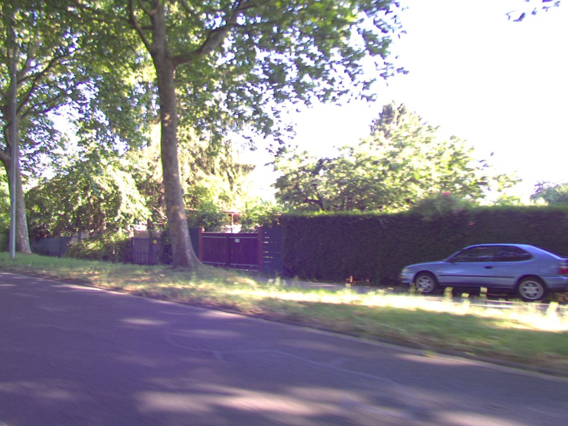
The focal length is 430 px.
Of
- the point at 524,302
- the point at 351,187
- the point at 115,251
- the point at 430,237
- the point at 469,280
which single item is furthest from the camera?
the point at 115,251

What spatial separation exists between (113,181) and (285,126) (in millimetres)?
11103

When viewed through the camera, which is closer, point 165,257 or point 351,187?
point 351,187

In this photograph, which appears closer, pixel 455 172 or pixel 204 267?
pixel 204 267

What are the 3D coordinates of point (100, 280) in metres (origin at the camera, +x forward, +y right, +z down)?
(10.15, -4.37, 1.56)

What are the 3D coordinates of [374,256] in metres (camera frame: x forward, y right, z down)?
(14.90, 3.08, 1.45)

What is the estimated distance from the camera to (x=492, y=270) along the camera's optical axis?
10989 mm

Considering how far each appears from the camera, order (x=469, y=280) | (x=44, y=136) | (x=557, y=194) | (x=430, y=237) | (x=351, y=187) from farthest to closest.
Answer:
(x=557, y=194) → (x=44, y=136) → (x=351, y=187) → (x=430, y=237) → (x=469, y=280)

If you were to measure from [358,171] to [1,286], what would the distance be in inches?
504

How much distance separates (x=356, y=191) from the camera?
16.7 metres

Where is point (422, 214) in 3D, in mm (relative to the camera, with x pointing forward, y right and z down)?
(13242, 4179, 60)

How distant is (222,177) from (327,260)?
13900mm

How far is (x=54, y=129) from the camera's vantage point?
22011 millimetres

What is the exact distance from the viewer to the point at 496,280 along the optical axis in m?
10.9

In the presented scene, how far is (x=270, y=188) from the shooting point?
21.0m

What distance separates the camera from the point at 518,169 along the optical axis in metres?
17.4

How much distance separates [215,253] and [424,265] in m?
10.8

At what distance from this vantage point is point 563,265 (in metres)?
10.4

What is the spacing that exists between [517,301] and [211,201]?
14.2 m

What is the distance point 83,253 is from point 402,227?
18.7 meters

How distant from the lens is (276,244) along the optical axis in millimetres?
17847

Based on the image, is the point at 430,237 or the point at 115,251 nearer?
the point at 430,237

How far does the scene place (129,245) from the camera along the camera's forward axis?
78.9ft
